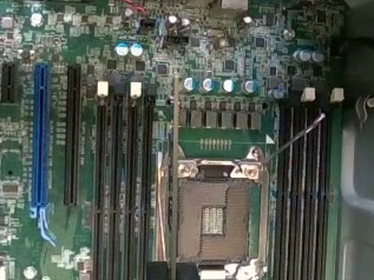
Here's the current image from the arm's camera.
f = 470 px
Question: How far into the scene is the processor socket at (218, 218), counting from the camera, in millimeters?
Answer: The processor socket at (218, 218) sits about 320 millimeters away.

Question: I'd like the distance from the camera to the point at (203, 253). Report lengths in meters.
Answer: Its depth is about 0.317 meters.

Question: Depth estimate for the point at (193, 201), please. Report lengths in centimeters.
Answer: I'd say 31.5 centimeters.

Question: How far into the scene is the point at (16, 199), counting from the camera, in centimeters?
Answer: I'd estimate 29.2 centimeters.

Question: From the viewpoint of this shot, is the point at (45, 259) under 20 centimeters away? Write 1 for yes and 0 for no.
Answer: 0

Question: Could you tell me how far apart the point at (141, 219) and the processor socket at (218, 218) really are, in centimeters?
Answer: Looks like 5.3 centimeters.

